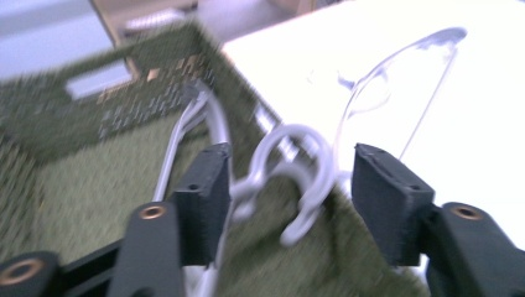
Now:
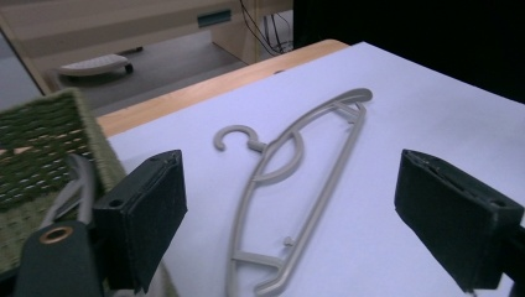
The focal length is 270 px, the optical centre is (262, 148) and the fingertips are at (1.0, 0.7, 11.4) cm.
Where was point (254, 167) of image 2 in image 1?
[347, 100]
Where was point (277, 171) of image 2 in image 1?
[368, 103]
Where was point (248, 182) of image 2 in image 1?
[344, 111]
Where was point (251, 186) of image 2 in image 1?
[347, 115]
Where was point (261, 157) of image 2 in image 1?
[353, 91]
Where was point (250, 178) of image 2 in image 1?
[346, 108]
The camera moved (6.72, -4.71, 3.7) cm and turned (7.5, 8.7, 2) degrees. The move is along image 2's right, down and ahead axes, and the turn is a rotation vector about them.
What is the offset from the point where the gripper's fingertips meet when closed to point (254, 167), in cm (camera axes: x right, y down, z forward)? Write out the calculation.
Match in image 1: (347, 100)
Lens distortion: small
With the camera's turn undone = (347, 100) rotated by (-7.5, -8.7, -2) degrees = (302, 135)
Shift in x = 302 - 254 = 48 px
Pixels from centre = 302 - 262 = 40 px
Depth = (focal length * move right - pixels from centre * move ahead) / shift = (270 * 6.72 - 40 * 3.7) / 48 = (1814.4 - 148) / 48 = 1666.4 / 48 = 34.7 cm
Right of the camera = (x - centre x) * depth / focal length = (254 - 262) * 34.7 / 270 = -1.0 cm
Down from the camera = (y - centre y) * depth / focal length = (167 - 148) * 34.7 / 270 = 2.4 cm
Offset = (right, down, depth) - fingertips = (-1.0, 2.4, 34.7) - (1.0, 0.7, 11.4) = (-2.0, 1.7, 23.3) cm
Between the fingers? no
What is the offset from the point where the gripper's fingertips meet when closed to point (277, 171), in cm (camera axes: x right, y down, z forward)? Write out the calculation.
Match in image 1: (368, 103)
Lens distortion: small
With the camera's turn undone = (368, 103) rotated by (-7.5, -8.7, -2) degrees = (321, 137)
Shift in x = 321 - 277 = 44 px
Pixels from centre = 321 - 262 = 59 px
Depth = (focal length * move right - pixels from centre * move ahead) / shift = (270 * 6.72 - 59 * 3.7) / 44 = (1814.4 - 218.3) / 44 = 1596.1 / 44 = 36.3 cm
Right of the camera = (x - centre x) * depth / focal length = (277 - 262) * 36.3 / 270 = 2.0 cm
Down from the camera = (y - centre y) * depth / focal length = (171 - 148) * 36.3 / 270 = 3.1 cm
Offset = (right, down, depth) - fingertips = (2.0, 3.1, 36.3) - (1.0, 0.7, 11.4) = (1.0, 2.4, 24.9) cm
Between the fingers? no
